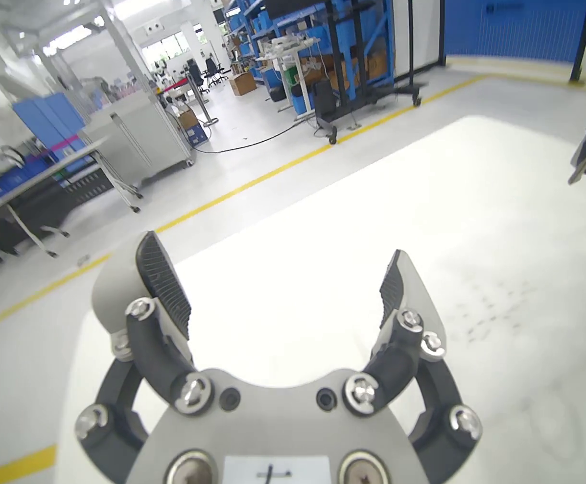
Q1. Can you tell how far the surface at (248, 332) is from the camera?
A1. 31.9 cm

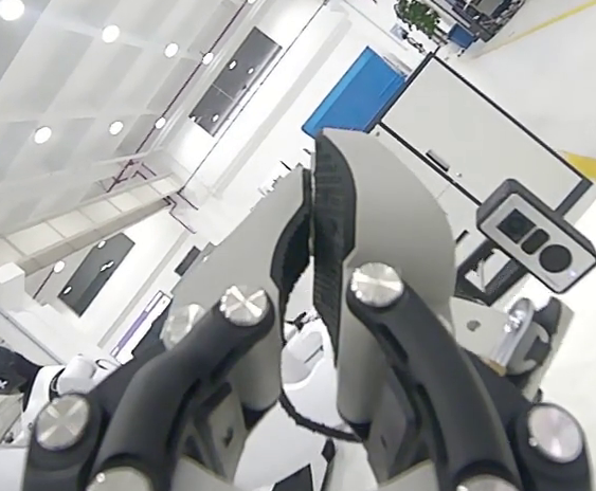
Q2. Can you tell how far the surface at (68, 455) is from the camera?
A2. 8.2 cm

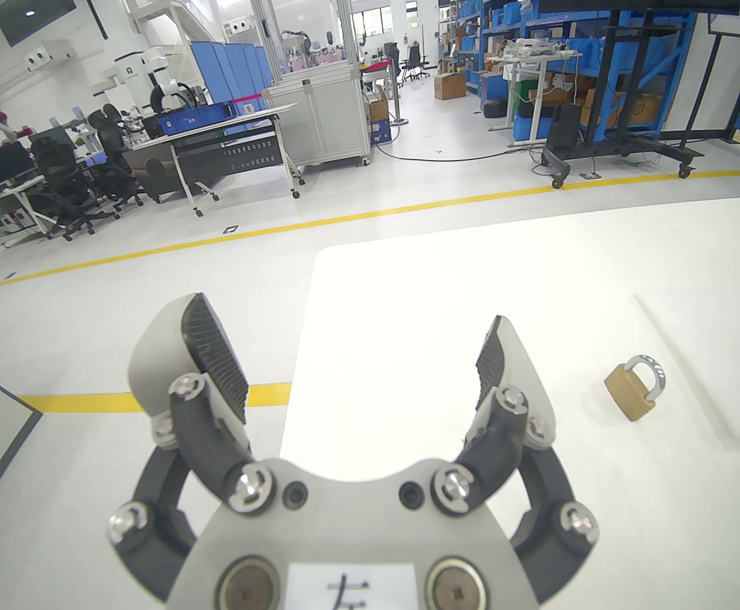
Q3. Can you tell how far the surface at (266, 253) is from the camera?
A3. 206.0 cm

